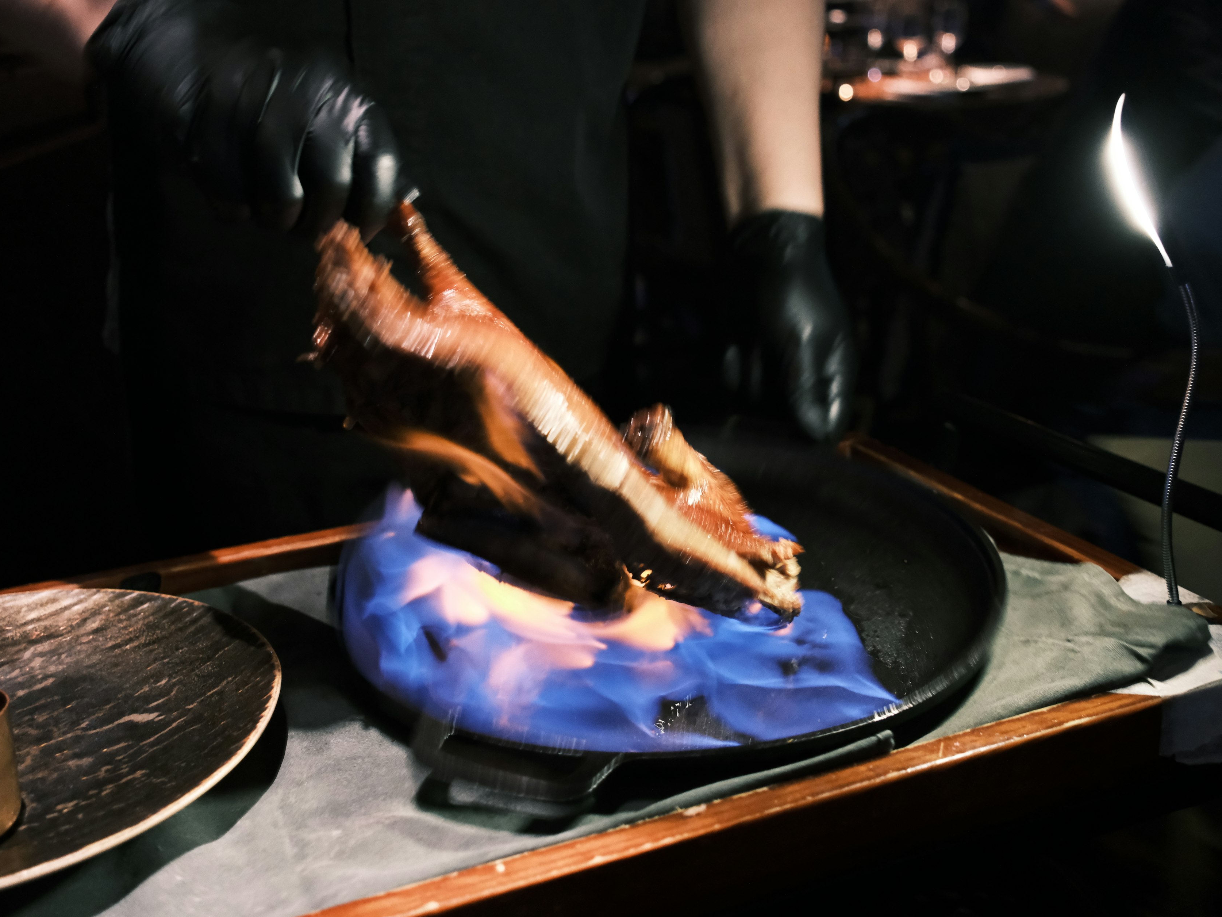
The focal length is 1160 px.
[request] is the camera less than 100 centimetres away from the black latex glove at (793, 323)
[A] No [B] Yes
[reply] B
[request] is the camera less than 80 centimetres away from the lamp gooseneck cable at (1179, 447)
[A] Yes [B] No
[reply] A
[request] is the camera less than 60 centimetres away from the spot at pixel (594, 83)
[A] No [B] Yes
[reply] A
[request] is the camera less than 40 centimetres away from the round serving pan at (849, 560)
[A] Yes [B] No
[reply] B
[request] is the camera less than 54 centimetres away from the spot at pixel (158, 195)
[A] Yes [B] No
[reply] B
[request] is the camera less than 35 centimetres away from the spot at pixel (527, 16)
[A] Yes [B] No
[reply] B
